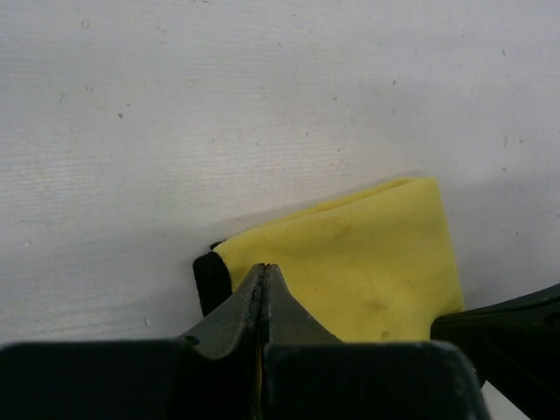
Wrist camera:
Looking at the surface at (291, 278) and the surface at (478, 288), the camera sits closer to the surface at (291, 278).
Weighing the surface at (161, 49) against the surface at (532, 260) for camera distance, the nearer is the surface at (161, 49).
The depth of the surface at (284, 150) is 19.3 cm.
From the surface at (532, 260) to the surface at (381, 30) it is 20.1 cm.
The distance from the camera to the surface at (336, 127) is 20.4 cm.
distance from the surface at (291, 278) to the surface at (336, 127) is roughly 9.3 cm
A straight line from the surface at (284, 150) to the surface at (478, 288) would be 16.7 cm long.
